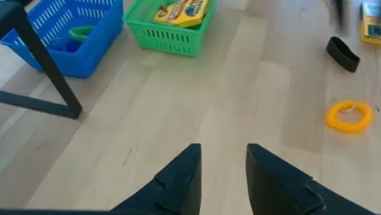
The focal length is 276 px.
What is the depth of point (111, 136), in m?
0.326
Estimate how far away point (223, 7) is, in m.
0.484
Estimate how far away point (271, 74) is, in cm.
38.4
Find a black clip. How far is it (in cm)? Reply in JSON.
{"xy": [341, 54], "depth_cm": 38.4}
